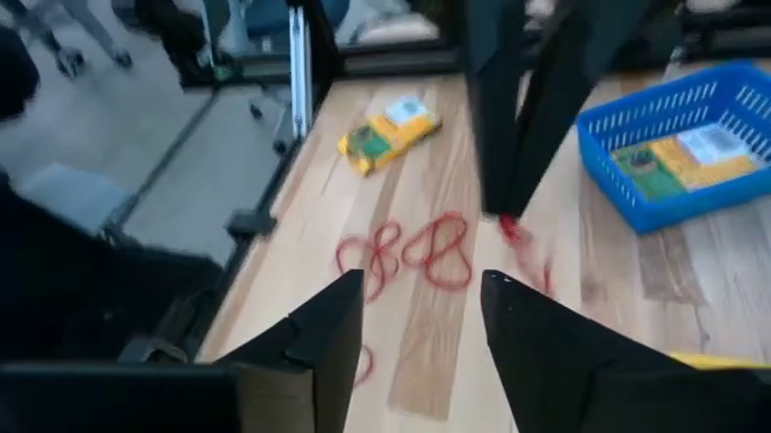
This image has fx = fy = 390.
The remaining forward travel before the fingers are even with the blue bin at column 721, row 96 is twenty-seven centimetres.
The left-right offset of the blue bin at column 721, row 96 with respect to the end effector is twenty-nine centimetres right.
